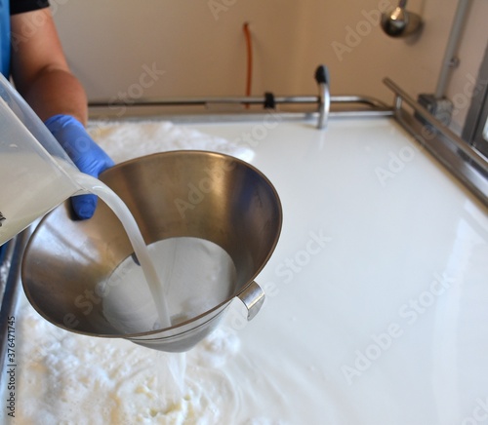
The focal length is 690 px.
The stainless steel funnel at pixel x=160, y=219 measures 0.35 m across.
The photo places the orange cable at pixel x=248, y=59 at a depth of 2.02 m.
